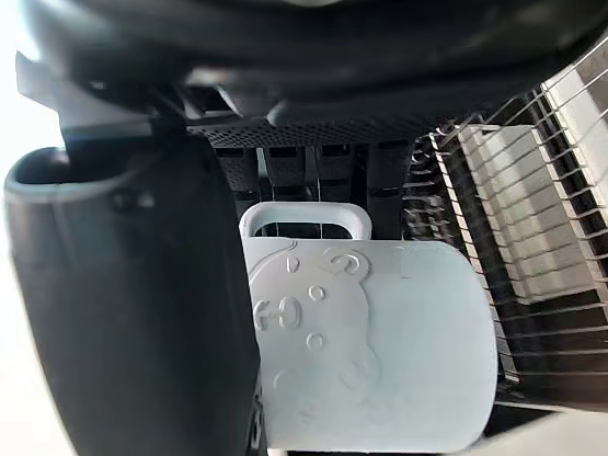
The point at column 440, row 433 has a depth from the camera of 86 mm.
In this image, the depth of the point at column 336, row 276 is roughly 91 mm.
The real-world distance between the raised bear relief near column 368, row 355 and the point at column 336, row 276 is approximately 22 mm.
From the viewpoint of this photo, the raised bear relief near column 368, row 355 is 86 mm away.
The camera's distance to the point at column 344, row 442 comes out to 83 mm.
